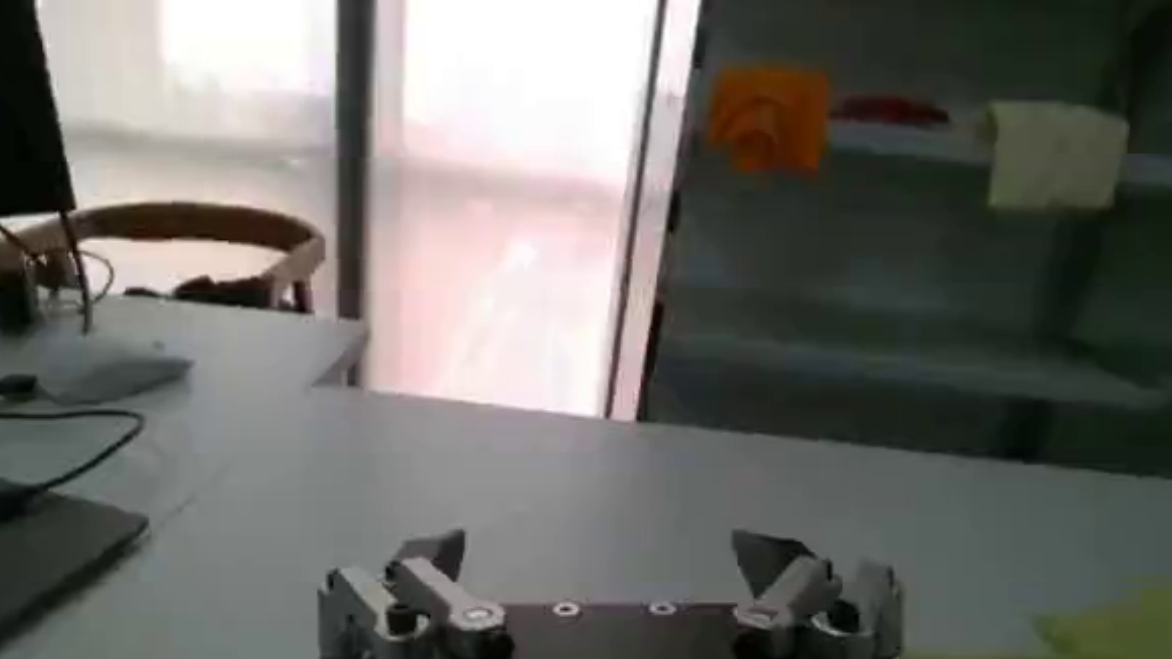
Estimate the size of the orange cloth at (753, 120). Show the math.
Real size ≈ 17.7 cm
Edges: (710, 120), (827, 120)
Size in pixels = 827 - 710 = 117 px
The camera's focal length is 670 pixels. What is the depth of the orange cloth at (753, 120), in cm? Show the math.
Distance from the camera = focal length × real size / size in pixels = 670 × 17.7 / 117 = 101.4 cm
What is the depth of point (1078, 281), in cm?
141.8
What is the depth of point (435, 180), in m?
1.654
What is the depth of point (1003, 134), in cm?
101.7
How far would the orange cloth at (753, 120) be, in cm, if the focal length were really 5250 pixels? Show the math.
Distance from the camera = focal length × real size / size in pixels = 5250 × 17.7 / 117 = 794.2 cm
